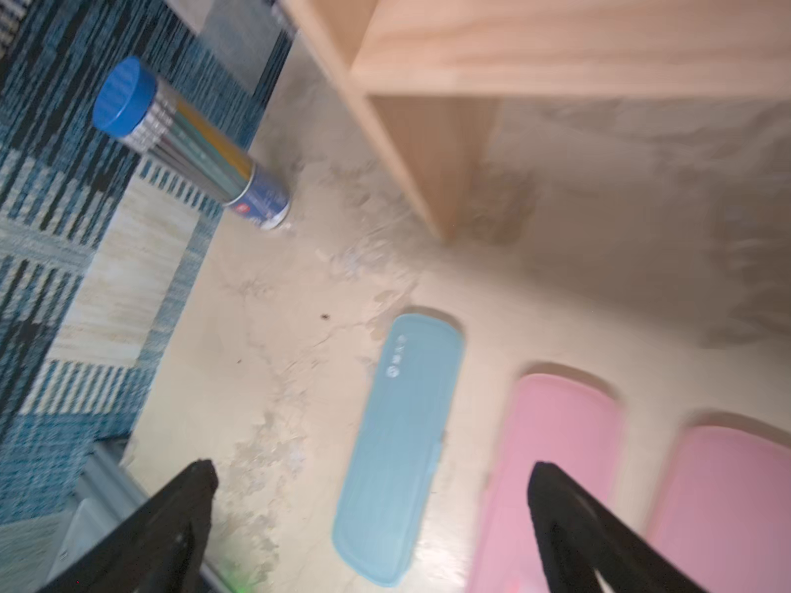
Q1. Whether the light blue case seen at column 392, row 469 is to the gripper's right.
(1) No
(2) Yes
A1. (2) Yes

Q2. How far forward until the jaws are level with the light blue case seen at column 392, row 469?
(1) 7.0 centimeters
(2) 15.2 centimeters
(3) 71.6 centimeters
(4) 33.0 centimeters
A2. (2) 15.2 centimeters

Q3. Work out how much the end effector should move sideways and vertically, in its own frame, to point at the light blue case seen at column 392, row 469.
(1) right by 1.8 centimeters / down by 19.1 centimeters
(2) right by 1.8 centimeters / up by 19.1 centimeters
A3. (1) right by 1.8 centimeters / down by 19.1 centimeters

